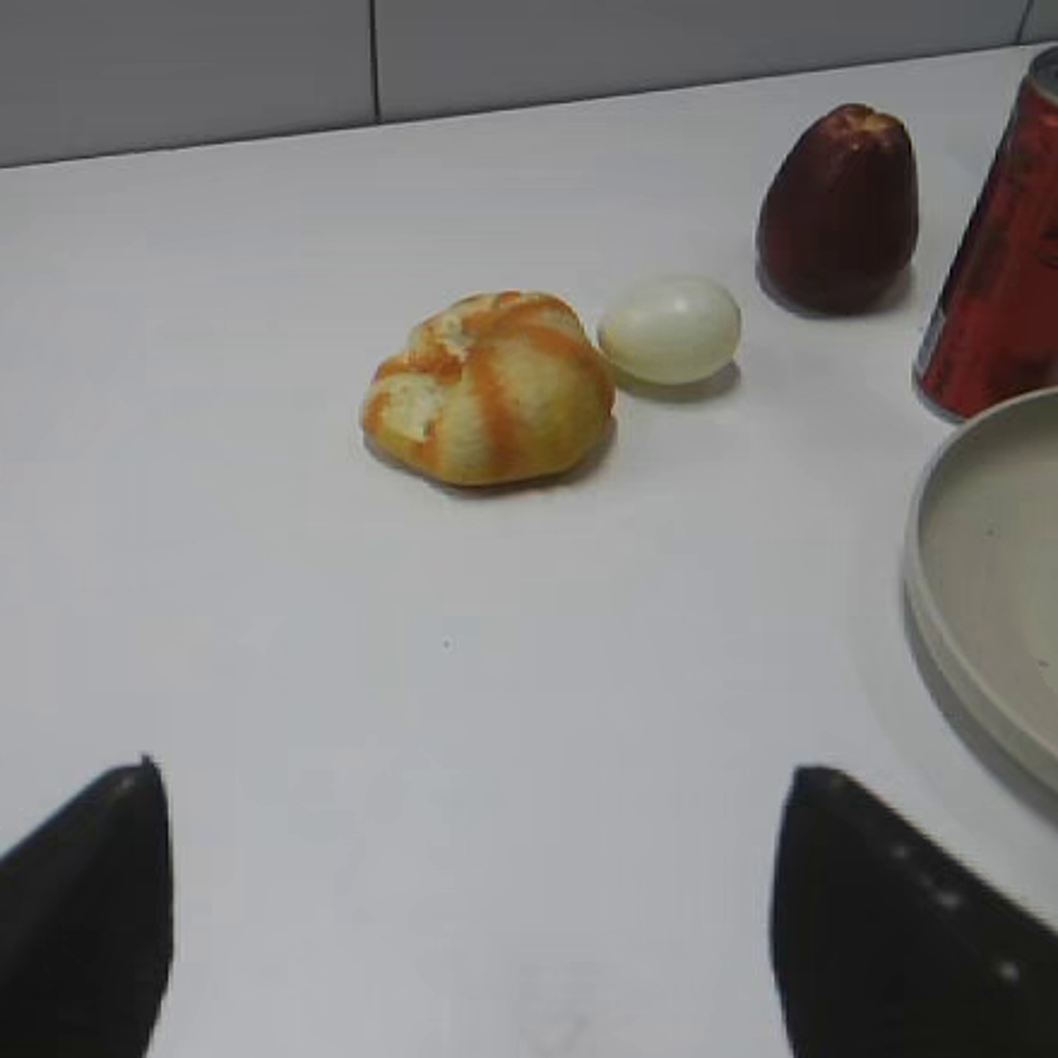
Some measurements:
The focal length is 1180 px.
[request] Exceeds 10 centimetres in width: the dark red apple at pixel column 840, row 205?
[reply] No.
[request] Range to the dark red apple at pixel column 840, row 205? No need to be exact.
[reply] Seen from the camera, the dark red apple at pixel column 840, row 205 lies at a depth of 52 centimetres.
